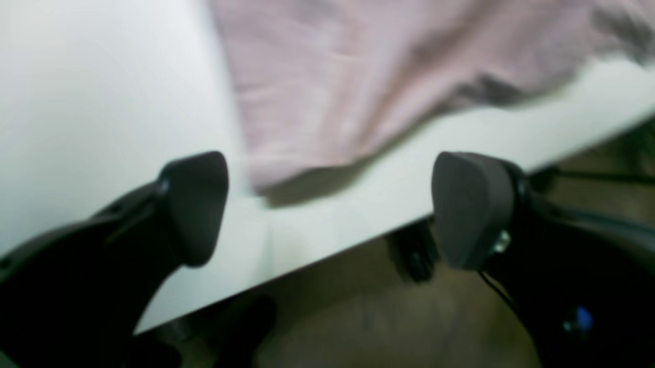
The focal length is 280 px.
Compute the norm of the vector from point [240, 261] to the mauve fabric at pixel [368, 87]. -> 151 mm.
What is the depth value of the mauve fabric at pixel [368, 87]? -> 191 mm.
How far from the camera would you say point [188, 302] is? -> 194 mm.
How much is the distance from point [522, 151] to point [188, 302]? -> 269 mm.
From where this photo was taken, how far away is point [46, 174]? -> 173 mm.
